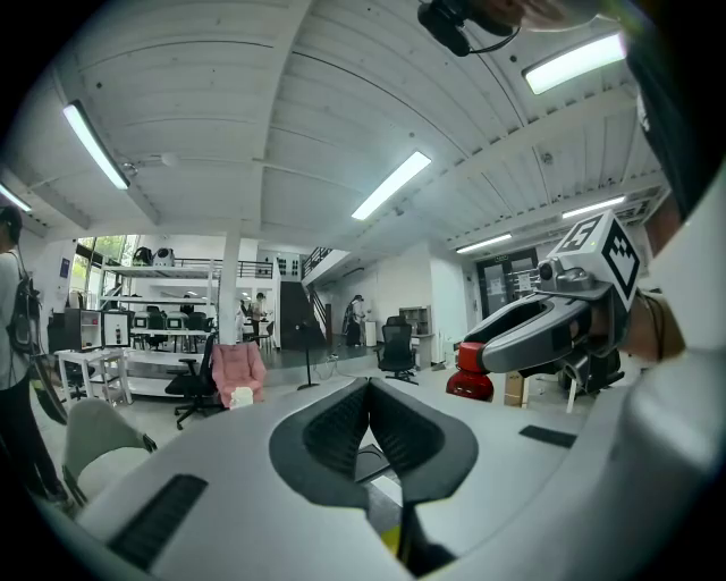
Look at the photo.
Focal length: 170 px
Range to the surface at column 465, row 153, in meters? About 1.432 m.
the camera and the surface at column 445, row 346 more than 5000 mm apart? No.
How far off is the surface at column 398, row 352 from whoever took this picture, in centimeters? About 269.7 cm.
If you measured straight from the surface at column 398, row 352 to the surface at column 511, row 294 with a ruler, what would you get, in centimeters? About 391.5 cm.
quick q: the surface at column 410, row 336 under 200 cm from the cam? No.
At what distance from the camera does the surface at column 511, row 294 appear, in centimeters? About 403.1 cm.
